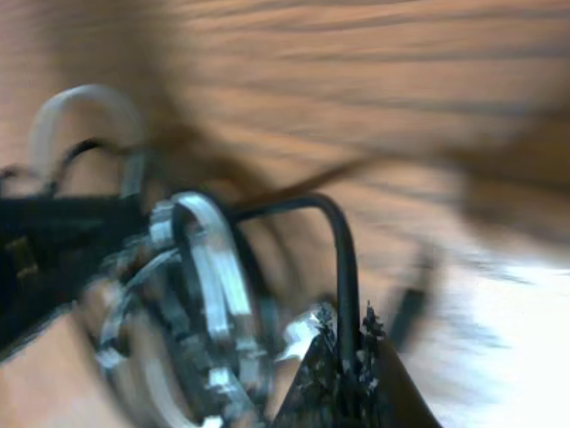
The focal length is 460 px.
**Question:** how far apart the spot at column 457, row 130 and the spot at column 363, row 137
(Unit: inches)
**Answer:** 1 inch

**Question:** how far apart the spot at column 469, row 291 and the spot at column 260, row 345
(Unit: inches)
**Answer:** 4 inches

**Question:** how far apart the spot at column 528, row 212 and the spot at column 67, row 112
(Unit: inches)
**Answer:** 10 inches

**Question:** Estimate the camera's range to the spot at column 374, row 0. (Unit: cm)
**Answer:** 11 centimeters

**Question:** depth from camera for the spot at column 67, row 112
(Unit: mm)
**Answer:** 277 millimeters

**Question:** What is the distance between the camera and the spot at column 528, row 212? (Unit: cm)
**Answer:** 10 centimeters

